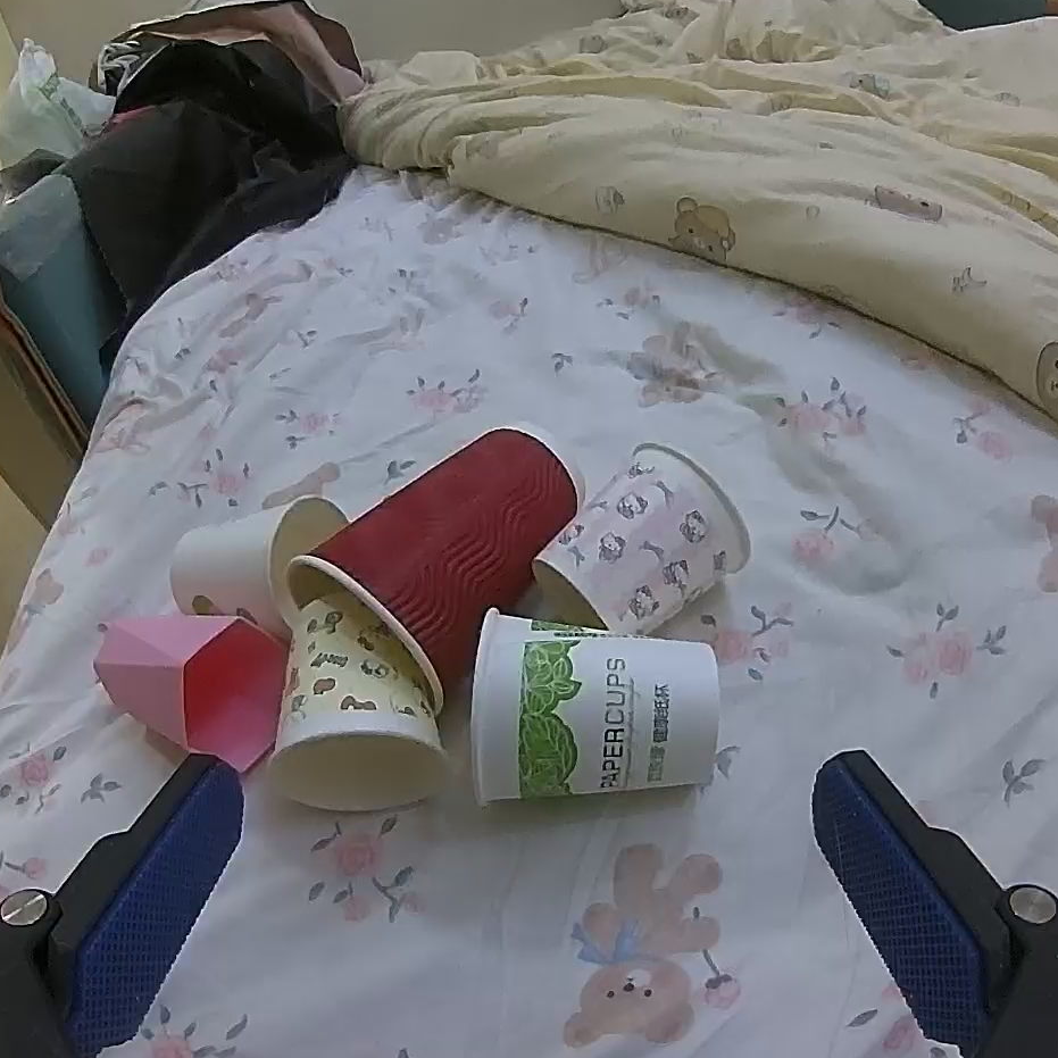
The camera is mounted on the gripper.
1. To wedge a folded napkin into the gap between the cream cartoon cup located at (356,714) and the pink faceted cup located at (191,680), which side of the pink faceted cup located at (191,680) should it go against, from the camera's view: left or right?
right
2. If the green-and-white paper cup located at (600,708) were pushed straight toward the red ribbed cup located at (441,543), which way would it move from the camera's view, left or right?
left
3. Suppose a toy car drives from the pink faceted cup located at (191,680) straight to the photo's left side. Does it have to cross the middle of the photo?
no
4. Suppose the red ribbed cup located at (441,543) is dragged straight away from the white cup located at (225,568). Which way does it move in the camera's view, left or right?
right
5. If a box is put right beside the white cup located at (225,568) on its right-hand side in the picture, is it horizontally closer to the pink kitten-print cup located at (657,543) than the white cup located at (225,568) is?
yes
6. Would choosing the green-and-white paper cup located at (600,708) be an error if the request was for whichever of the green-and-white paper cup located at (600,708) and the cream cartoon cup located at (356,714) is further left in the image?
yes
